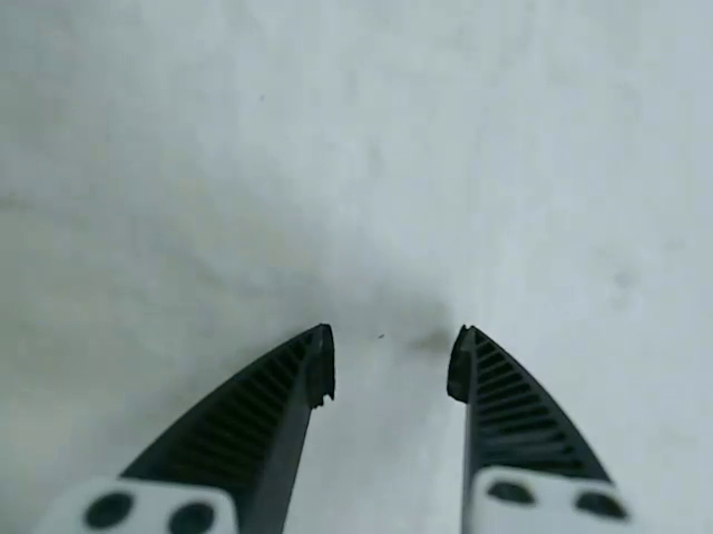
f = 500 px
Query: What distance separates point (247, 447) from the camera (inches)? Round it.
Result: 3 in
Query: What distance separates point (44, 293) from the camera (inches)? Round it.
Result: 5 in
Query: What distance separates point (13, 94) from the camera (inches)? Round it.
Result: 5 in
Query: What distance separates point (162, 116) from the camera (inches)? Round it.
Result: 5 in
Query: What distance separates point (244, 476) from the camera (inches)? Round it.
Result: 3 in
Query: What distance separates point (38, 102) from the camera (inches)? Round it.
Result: 5 in
